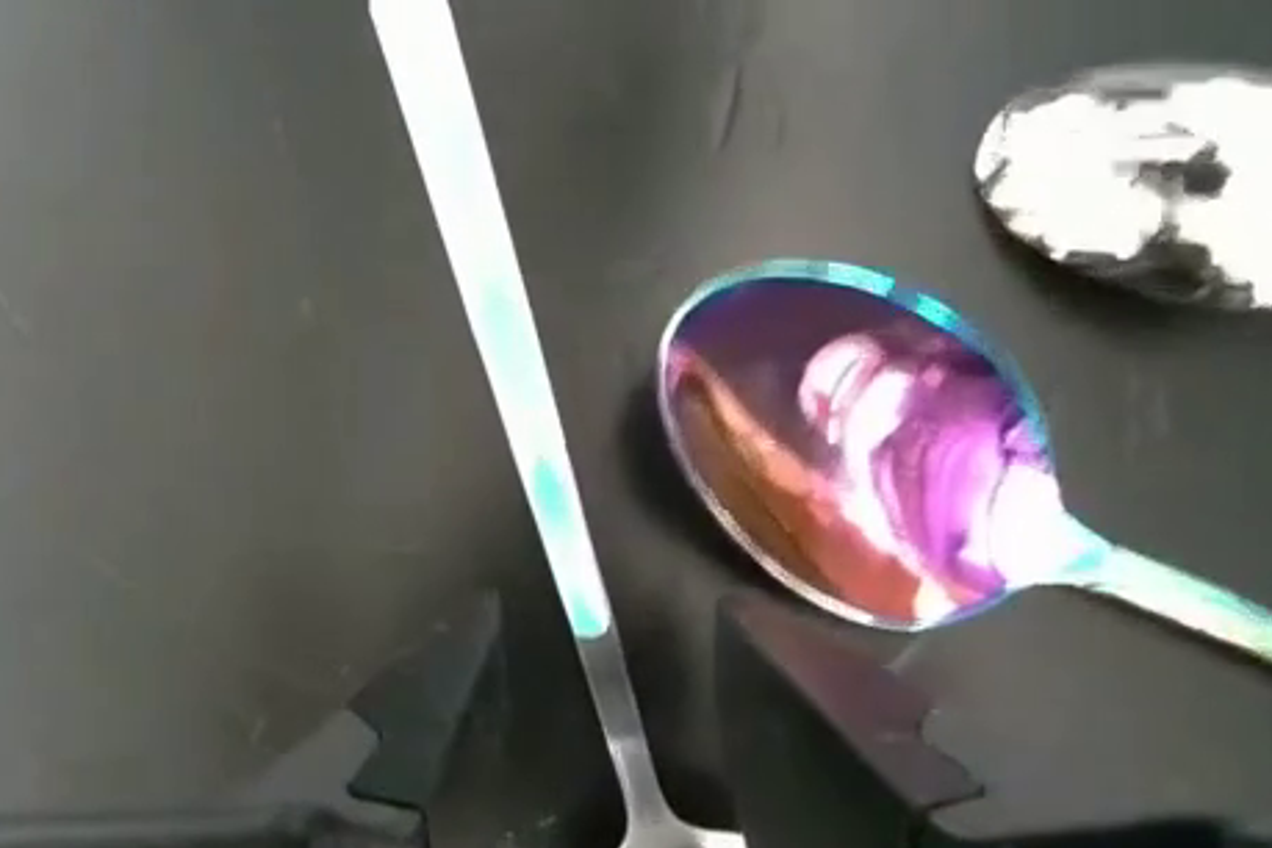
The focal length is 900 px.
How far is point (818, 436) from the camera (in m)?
0.10
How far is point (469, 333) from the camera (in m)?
0.13
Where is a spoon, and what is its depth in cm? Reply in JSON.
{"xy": [1198, 181], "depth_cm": 12.2}
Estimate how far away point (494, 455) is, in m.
0.13
